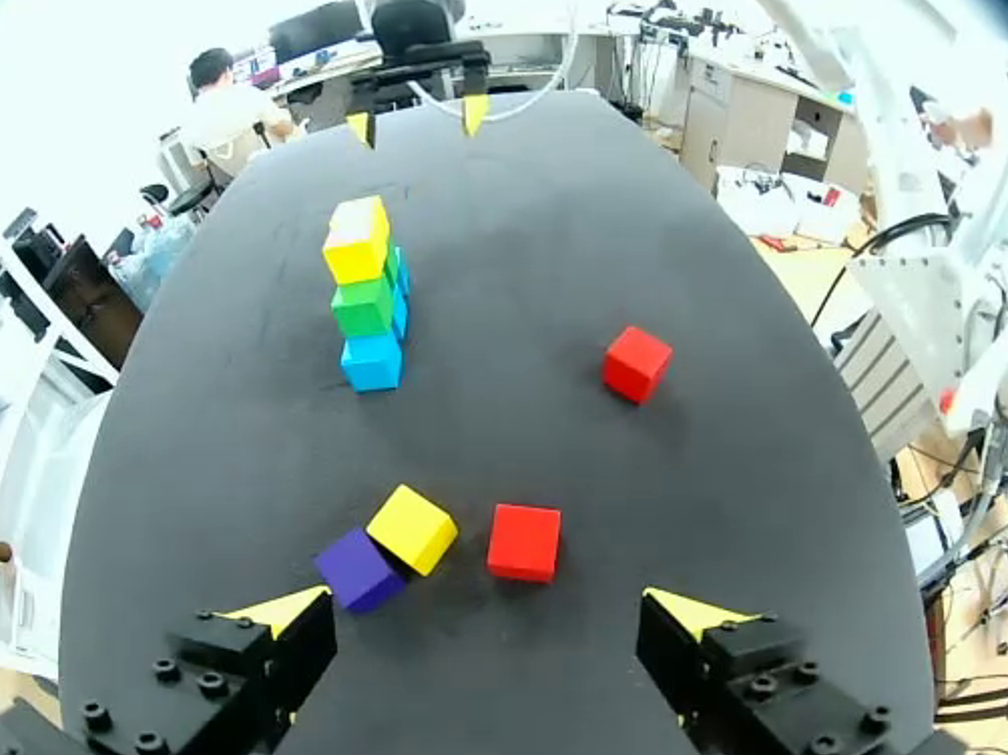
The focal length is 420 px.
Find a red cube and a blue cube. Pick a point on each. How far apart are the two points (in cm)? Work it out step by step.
Red cube: pixel (527, 533), depth ≈ 19.0 cm
Blue cube: pixel (370, 360), depth ≈ 25.1 cm
Difference across the image ≈ 12.8 cm
Depth difference = 25.1 − 19.0 = 6.1 cm
Distance = √(difference across the image² + depth difference²) = √(12.8² + 6.1²) = 14.2 cm
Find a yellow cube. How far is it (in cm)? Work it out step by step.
Pixel: (414, 531)
Edges: (394, 556), (431, 503)
Size in pixels = √((431 − 394)² + (556 − 503)²) = 65 px
True size ≈ 3.1 cm
Distance from the camera = focal length × true size ÷ size in pixels = 420 × 3.1 ÷ 65 = 20.0 cm
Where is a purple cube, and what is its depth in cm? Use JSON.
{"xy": [352, 563], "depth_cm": 19.0}
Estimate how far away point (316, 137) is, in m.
0.60
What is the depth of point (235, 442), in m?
0.27
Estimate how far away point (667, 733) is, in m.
0.16
